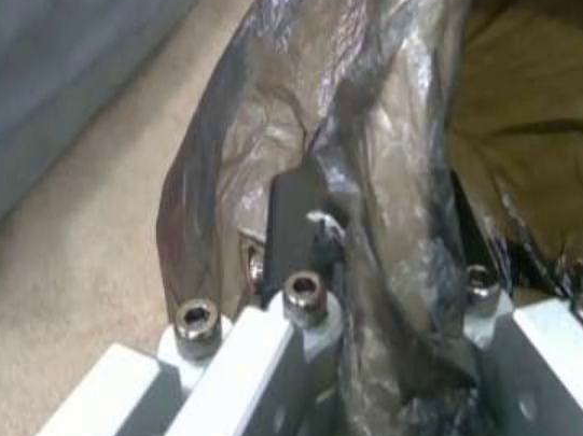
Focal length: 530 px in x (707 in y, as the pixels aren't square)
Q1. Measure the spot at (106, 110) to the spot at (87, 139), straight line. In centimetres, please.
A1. Somewhere around 4.6 cm.

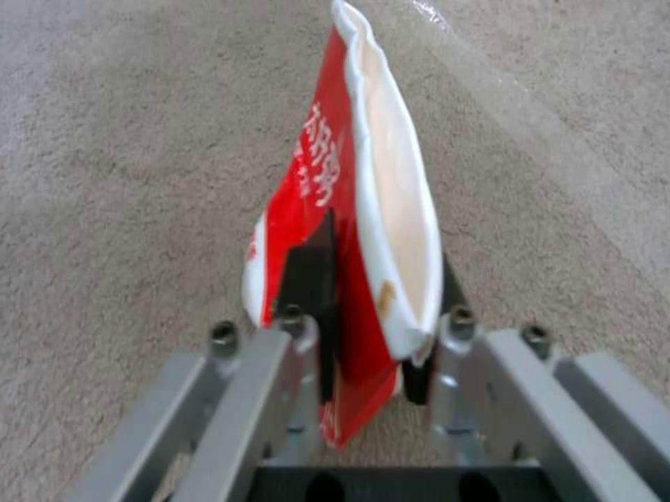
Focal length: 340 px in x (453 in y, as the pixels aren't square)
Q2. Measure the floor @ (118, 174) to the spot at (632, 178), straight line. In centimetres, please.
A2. Somewhere around 31.9 cm.

